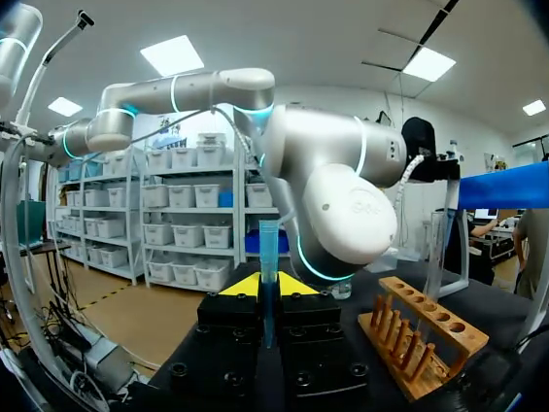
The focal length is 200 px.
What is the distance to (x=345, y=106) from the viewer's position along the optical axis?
7.891ft

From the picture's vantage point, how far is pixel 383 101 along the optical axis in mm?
2376

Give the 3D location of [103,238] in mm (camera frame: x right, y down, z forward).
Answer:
(-2300, 462, 2030)

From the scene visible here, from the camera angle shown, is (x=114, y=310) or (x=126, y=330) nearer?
(x=126, y=330)

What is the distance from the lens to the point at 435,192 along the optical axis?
2.349 meters

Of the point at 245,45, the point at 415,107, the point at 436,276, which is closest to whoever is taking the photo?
the point at 436,276

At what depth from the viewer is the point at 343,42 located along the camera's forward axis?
1.526m

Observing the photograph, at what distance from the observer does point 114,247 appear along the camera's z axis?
7.436 ft

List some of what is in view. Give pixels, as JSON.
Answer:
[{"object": "wooden rack", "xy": [422, 337]}, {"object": "slim test tube", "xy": [268, 250]}]

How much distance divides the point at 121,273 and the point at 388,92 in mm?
4499

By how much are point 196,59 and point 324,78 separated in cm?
159.9

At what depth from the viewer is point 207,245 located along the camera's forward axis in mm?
2014

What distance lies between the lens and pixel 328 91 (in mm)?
2413

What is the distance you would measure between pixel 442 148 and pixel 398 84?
4.063ft

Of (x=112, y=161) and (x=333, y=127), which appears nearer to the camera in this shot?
(x=333, y=127)

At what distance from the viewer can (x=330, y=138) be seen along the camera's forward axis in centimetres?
22.0

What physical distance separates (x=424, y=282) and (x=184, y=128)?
9.717 ft

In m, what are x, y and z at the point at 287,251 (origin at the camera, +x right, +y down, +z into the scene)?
(0.116, 0.414, 1.854)
